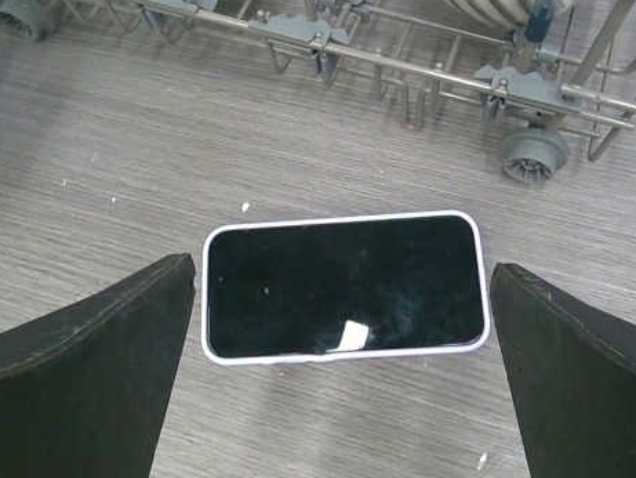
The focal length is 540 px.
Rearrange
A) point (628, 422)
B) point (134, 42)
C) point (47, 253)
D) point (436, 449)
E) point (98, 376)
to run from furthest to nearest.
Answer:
point (134, 42), point (47, 253), point (436, 449), point (98, 376), point (628, 422)

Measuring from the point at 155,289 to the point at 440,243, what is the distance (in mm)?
190

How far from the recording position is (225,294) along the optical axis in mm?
293

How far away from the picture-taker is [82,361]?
94 mm

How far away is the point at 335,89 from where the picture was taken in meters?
0.331

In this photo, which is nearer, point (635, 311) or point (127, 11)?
point (635, 311)

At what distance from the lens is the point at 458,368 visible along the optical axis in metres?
0.281

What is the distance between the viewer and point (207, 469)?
0.282 meters

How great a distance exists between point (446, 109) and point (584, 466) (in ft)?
0.852

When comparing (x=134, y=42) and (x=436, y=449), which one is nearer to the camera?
(x=436, y=449)

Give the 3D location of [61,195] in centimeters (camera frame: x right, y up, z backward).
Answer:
(-15.4, 2.6, -33.1)

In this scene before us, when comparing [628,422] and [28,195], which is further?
[28,195]

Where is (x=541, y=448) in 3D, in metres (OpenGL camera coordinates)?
(0.047, -0.043, -0.111)

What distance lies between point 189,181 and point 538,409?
0.836ft

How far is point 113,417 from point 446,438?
0.677 ft

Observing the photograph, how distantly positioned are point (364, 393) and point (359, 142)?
0.142 m

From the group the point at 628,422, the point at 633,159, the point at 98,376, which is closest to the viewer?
the point at 628,422

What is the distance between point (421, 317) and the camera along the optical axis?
0.913 ft

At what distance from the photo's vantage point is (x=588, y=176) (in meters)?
0.300

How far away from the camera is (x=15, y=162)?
34.0 cm

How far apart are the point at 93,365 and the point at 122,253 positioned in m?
0.232

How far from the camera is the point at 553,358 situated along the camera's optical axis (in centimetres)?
10.3

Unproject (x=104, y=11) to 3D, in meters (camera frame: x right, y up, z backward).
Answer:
(-0.144, 0.153, -0.364)
